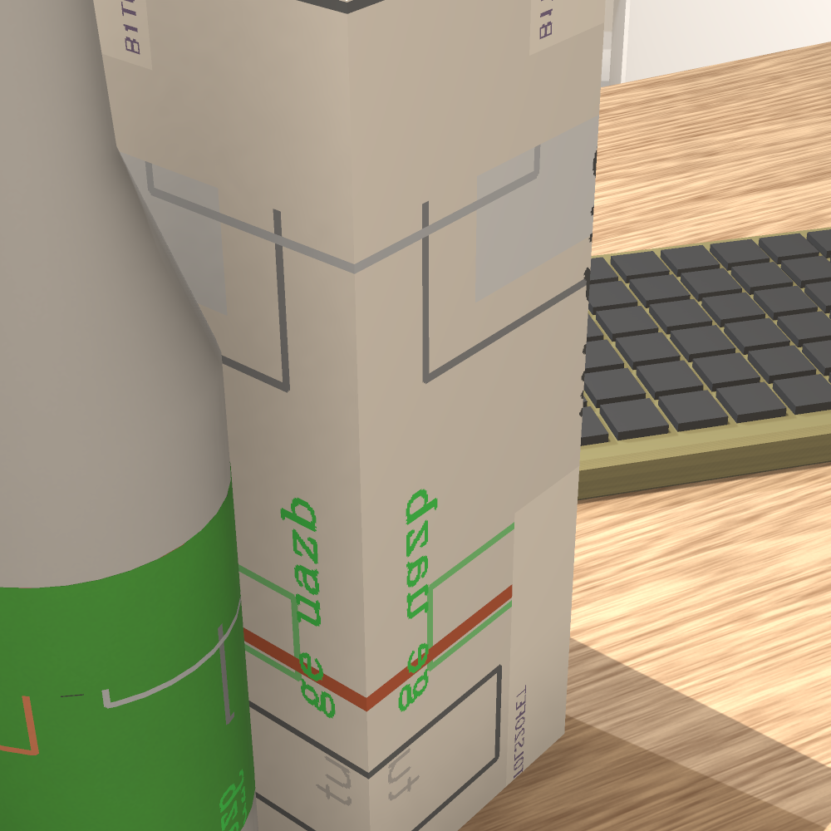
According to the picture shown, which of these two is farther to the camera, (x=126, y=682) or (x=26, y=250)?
(x=126, y=682)

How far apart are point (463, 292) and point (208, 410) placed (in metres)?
0.057

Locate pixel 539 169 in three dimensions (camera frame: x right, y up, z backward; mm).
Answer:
(23, 46, -309)

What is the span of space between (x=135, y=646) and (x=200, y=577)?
0.63 inches

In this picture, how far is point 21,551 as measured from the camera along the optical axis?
0.263 meters

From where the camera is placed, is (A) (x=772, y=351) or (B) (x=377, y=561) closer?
(B) (x=377, y=561)

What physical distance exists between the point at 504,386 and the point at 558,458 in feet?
0.110

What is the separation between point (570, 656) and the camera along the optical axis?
16.87 inches

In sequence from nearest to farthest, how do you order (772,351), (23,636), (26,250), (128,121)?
(26,250) → (23,636) → (128,121) → (772,351)

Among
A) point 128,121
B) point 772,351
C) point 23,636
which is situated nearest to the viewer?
point 23,636

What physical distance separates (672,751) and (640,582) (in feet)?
0.219

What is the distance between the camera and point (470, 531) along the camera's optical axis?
335 millimetres

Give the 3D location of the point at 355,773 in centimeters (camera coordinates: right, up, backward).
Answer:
(-1.2, -7.3, -33.9)

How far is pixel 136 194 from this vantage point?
0.868 feet

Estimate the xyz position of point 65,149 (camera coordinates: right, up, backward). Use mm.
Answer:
(-52, 40, -247)

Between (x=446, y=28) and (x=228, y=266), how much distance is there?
0.059m

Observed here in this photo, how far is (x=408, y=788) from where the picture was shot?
1.151ft

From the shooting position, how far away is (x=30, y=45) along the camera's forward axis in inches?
9.33

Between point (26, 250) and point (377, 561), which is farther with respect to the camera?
point (377, 561)

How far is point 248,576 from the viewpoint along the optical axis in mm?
335

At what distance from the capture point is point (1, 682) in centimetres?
27.9

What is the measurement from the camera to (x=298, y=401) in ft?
0.985

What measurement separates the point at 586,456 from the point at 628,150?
26.5 cm
